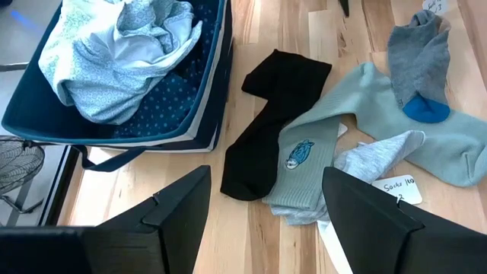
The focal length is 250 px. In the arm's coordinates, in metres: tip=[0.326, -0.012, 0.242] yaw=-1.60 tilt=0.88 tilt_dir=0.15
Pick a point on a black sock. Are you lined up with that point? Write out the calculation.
Black sock: at (265, 130)
Spot straight below the gripper: (294, 243)
Gap right in the picture: about -0.023 m
Gap up in the picture: about 0.143 m
Picture right, in the arm's axes = (cos(yaw), sin(yaw)) = (cos(-1.60), sin(-1.60)) = (-0.029, -1.000)
Picture up, in the arm's axes = (-sin(yaw), cos(yaw)) = (1.000, -0.029)
Move = gap right * picture right + gap up * picture up = -0.023 * (-0.029, -1.000) + 0.143 * (1.000, -0.029) = (0.144, 0.019) m
New position = tip + move = (0.326, -0.012) + (0.144, 0.019) = (0.470, 0.007) m
Length of the move = sqrt(0.144^2 + 0.019^2) = 0.145 m
Lined up (within 0.02 m)? 0.145 >= 0.02, so no
